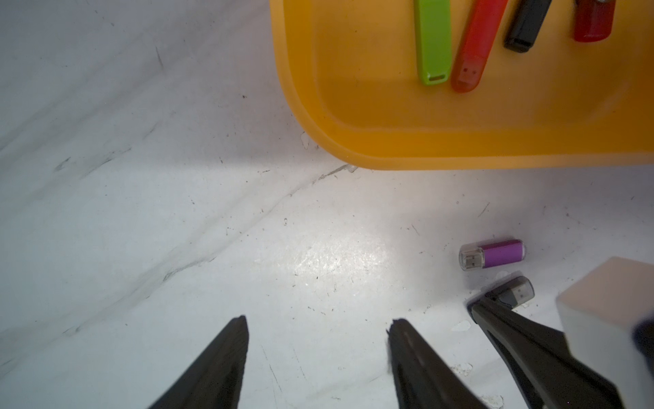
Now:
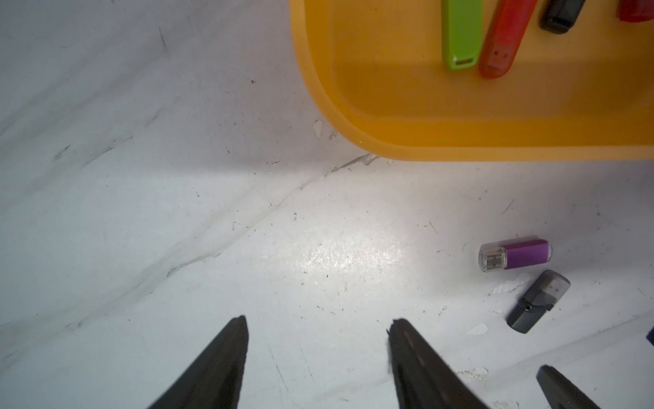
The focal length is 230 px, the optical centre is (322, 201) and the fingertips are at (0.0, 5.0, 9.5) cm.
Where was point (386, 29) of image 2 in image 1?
[365, 49]
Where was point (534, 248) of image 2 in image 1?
[509, 248]
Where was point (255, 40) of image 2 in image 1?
[246, 59]
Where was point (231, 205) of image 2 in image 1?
[224, 211]
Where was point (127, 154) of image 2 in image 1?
[125, 165]
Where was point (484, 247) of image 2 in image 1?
[464, 248]
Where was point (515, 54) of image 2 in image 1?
[483, 70]
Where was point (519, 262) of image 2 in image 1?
[495, 261]
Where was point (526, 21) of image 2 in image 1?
[491, 41]
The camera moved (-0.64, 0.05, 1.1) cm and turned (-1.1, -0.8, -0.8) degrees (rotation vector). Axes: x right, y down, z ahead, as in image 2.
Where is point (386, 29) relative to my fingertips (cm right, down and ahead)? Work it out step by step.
Same point in image 1: (365, 49)
Lens distortion: small
Without the rotation = (365, 49) rotated by (1.1, 0.8, 0.8) degrees = (371, 43)
Parallax in x = 371 - 386 = -15 px
Pixels from centre = 371 - 322 = 49 px
Depth = (focal length · move right - pixels from centre · move ahead) / parallax = (230 · (-0.64) - 49 · 1.1) / (-15) = (-147.2 - 53.9) / (-15) = -201.1 / (-15) = 13.4 cm
Right of the camera ≈ 3.7 cm
Down from the camera ≈ -9.4 cm
From the fingertips = (right, down, depth) - fingertips = (3.7, -9.4, 13.4) - (0.0, 5.0, 9.5) = (3.7, -14.4, 3.9) cm
Between the fingers? no
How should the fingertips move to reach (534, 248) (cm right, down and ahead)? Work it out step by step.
Same point in image 1: (509, 248)
Lens distortion: small
Without the rotation = (509, 248) rotated by (1.1, 0.8, 0.8) degrees = (513, 247)
Parallax in x = 513 - 534 = -21 px
Pixels from centre = 513 - 322 = 191 px
Depth = (focal length · move right - pixels from centre · move ahead) / parallax = (230 · (-0.64) - 191 · 1.1) / (-21) = (-147.2 - 210.1) / (-21) = -357.3 / (-21) = 17.0 cm
Right of the camera ≈ 15.8 cm
Down from the camera ≈ 3.3 cm
From the fingertips = (right, down, depth) - fingertips = (15.8, 3.3, 17.0) - (0.0, 5.0, 9.5) = (15.8, -1.7, 7.5) cm
Between the fingers? no
